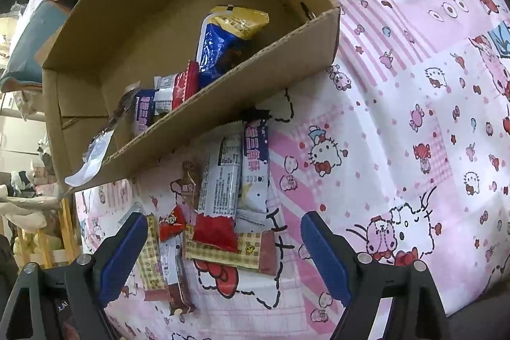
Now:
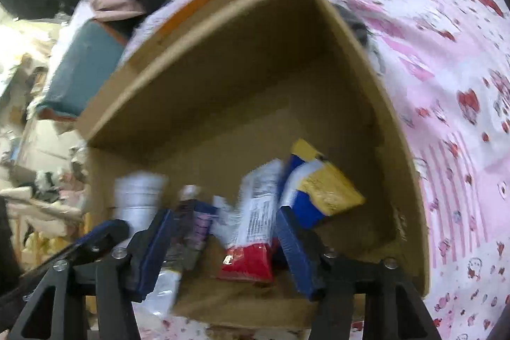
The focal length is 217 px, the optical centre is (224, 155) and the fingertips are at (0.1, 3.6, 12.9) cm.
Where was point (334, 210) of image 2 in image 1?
[247, 31]
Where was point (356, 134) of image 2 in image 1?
out of view
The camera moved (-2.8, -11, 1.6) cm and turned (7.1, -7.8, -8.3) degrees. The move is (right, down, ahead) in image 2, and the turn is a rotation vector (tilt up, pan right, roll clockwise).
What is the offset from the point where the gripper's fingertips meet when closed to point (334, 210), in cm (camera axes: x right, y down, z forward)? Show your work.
Same point in image 1: (247, 31)
Lens distortion: too large to triangulate
Estimated depth ≈ 13.6 cm
Right of the camera ≈ 7.9 cm
Down from the camera ≈ 3.9 cm
Offset = (right, down, depth) − fingertips = (7.9, 3.9, 13.6) − (0.1, 3.6, 12.9) = (7.8, 0.3, 0.7) cm
Would the fingertips close on that exact spot? no
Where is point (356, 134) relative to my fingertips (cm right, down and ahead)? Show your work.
Same point in image 1: out of view, so can't triangulate
Estimated depth ≈ 15.7 cm
Right of the camera ≈ 11.2 cm
Down from the camera ≈ -1.8 cm
Offset = (right, down, depth) − fingertips = (11.2, -1.8, 15.7) − (0.1, 3.6, 12.9) = (11.1, -5.4, 2.8) cm
Would the fingertips close on that exact spot? no
